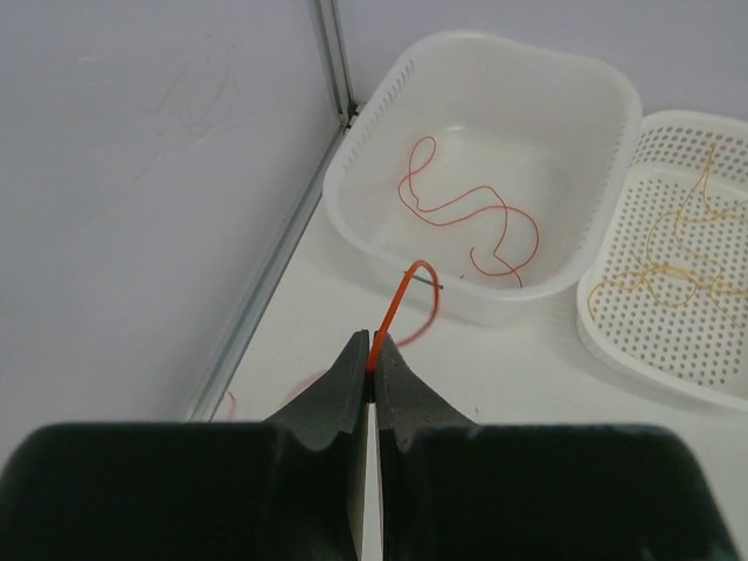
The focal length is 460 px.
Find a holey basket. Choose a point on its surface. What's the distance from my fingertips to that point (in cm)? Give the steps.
Where the fingertips would meet: pixel (371, 340), depth ≈ 14.9 cm
Holey basket: pixel (533, 123), depth ≈ 63.5 cm
Forward = object depth − fingertip depth = 63.5 − 14.9 = 48.6 cm
Right of the fingertips ≈ 22.0 cm
Down from the fingertips ≈ -24.6 cm
Distance = √(forward² + right² + down²) = √(48.6² + 22.0² + (-24.6)²) = 58.7 cm
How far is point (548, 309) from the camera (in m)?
0.567
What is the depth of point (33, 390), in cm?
37.7
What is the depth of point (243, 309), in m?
0.638
